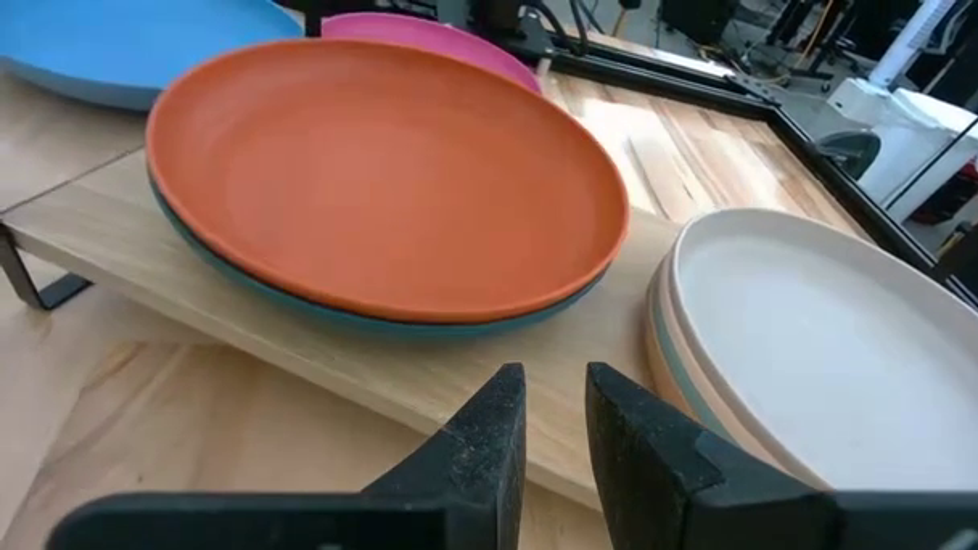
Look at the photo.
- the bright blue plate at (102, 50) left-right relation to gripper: left
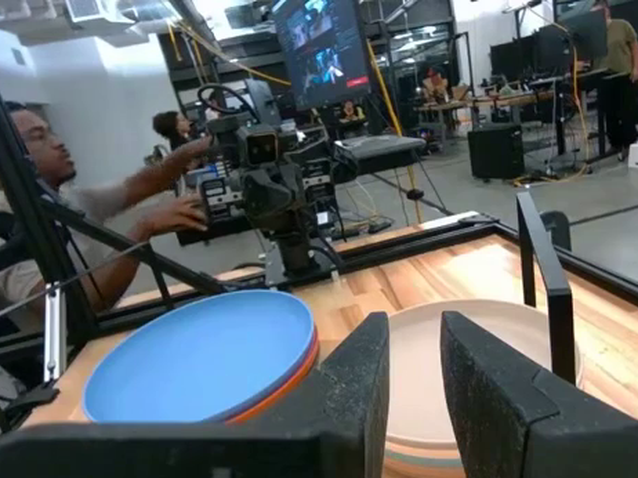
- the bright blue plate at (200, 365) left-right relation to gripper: left
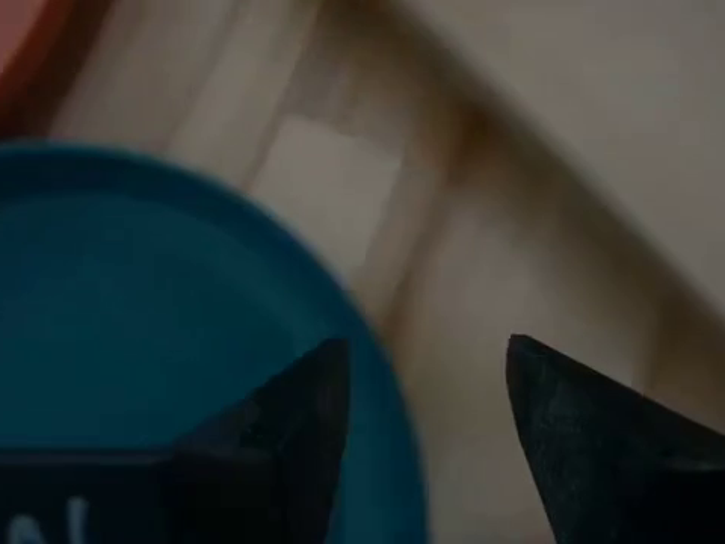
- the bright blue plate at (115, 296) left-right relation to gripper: left
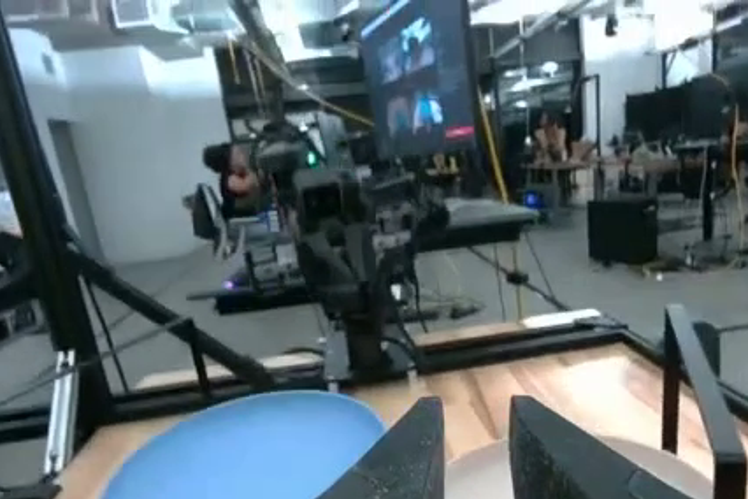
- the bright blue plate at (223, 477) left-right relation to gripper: left
